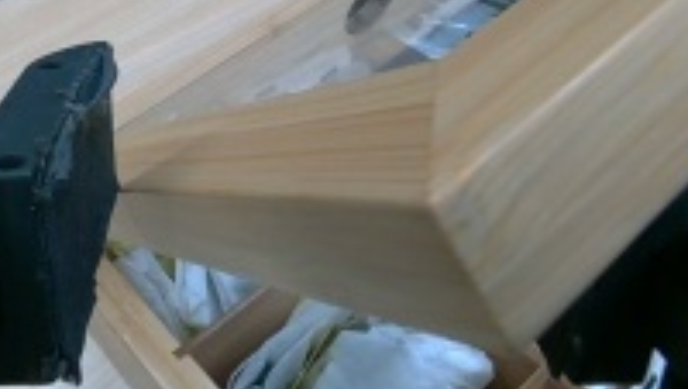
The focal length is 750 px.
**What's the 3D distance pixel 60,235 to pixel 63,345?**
I'd say 0.013 m.

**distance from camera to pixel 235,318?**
About 0.215 m from the camera.

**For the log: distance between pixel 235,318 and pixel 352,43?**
0.127 m or so.

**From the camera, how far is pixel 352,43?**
0.292 m.

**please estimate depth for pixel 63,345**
It's about 0.082 m away.

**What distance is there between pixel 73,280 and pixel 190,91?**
That's roughly 0.184 m.

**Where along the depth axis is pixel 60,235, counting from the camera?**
Pixel 60,235 sits about 0.080 m away.

